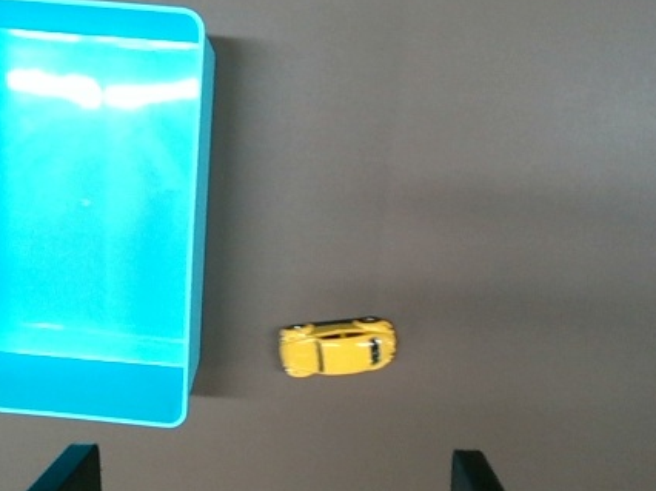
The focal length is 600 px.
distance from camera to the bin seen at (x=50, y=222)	54.4 centimetres
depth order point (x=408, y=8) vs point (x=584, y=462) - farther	point (x=584, y=462)
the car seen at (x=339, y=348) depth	53.6 centimetres
